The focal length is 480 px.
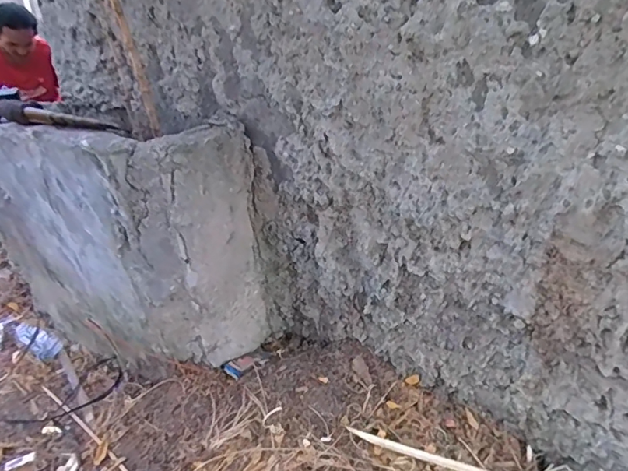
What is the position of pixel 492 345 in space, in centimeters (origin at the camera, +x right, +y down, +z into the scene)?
(34.7, 21.3, 89.2)

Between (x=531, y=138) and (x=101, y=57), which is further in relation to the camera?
(x=101, y=57)

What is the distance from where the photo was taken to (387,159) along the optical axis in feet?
2.823

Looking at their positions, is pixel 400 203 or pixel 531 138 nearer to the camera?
pixel 531 138

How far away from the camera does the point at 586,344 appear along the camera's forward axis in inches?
30.60

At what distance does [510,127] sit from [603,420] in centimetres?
56.2

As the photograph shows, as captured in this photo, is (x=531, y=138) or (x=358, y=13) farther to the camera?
(x=358, y=13)

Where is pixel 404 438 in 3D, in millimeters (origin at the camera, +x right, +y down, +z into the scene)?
(184, 413, 935)

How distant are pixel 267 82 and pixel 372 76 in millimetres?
235

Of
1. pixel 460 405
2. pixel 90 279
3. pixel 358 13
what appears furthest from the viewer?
pixel 90 279

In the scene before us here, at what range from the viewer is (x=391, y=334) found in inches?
40.61

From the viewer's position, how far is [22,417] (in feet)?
3.757

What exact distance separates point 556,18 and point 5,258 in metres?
1.662

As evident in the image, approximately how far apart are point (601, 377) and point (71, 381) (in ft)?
3.943

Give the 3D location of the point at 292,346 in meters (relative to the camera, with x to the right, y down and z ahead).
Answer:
(-0.053, 0.278, 1.176)

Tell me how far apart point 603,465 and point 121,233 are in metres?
1.038

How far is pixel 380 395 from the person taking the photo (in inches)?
39.70

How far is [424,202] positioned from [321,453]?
1.745ft

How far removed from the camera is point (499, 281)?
83.7 centimetres

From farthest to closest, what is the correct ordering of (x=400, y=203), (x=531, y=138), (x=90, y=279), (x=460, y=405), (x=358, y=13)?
(x=90, y=279), (x=460, y=405), (x=400, y=203), (x=358, y=13), (x=531, y=138)

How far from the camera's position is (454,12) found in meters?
0.702

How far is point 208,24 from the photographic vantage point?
3.255ft

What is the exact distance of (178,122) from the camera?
112.6 centimetres
